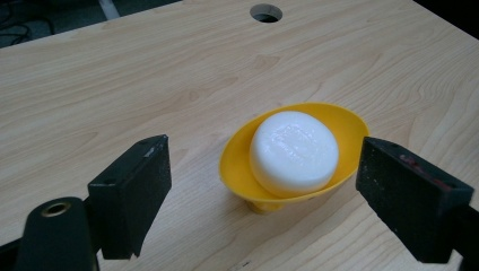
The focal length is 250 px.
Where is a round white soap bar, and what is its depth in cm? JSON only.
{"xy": [293, 151], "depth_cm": 17.5}
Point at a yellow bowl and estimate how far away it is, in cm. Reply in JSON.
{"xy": [345, 123], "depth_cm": 21.0}
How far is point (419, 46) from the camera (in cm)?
35.4
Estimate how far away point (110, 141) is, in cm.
24.0
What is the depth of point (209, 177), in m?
0.227
